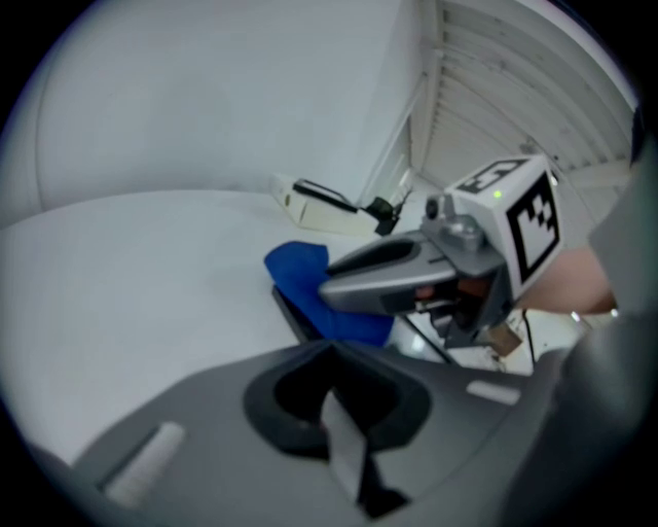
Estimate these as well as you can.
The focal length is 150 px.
### Report the depth value at the surface at [464, 230].
approx. 87 millimetres

### Let me know the depth of the surface at [406, 139].
approx. 2093 millimetres

### Which is nearer to the camera, would you say: the surface at [439, 177] or the cloth?
the cloth

